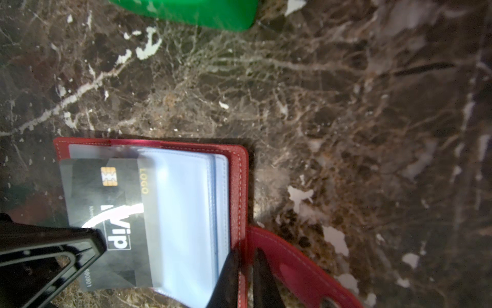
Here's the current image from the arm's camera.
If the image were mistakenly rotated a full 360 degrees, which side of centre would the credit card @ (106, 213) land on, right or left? Left.
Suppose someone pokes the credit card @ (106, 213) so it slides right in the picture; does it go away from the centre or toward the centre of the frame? Toward the centre.
